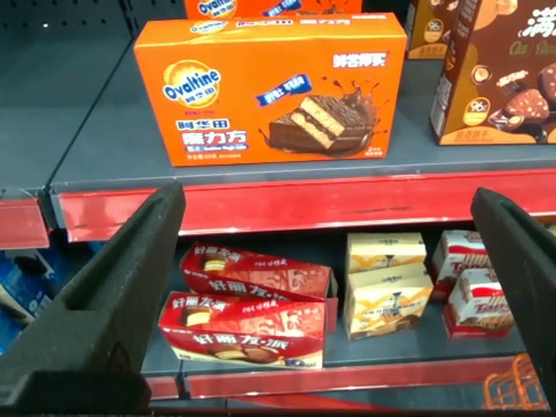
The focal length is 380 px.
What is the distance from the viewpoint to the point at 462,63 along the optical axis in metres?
0.26

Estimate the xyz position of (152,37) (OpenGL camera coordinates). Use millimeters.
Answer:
(-78, 107, -240)

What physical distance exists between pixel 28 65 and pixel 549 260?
21.15 inches

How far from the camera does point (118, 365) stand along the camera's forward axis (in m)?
0.08

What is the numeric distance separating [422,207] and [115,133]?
275 mm

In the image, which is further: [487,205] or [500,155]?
[500,155]

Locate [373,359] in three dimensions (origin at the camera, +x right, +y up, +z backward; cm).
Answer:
(15.6, -24.6, -60.3)

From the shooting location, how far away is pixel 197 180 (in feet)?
0.97

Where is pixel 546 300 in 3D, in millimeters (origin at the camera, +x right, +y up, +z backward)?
(61, -21, -81)

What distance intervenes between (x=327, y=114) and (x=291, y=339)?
384mm

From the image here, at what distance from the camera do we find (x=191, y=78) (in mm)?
250

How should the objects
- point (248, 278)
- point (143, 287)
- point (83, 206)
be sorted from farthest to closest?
point (248, 278) → point (83, 206) → point (143, 287)

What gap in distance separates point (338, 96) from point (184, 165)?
13.0cm

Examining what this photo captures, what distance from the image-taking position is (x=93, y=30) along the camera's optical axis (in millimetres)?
480

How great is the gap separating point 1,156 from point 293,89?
26.7 cm

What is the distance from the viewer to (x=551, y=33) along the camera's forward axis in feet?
0.78

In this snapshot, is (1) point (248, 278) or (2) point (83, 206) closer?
(2) point (83, 206)

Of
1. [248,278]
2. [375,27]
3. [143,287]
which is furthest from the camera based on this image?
[248,278]

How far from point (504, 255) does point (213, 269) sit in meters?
0.54

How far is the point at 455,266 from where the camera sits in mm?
593

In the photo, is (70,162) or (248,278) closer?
(70,162)

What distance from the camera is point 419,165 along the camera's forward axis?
29.3 cm

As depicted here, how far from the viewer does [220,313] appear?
1.852 ft
